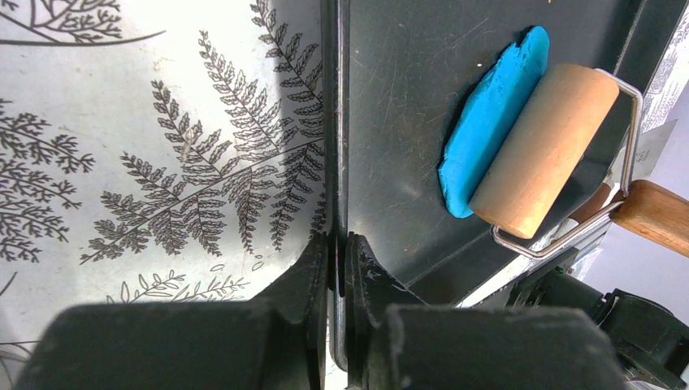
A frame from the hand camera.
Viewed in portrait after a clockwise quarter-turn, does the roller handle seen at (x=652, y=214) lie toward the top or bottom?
bottom
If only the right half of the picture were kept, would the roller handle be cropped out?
no
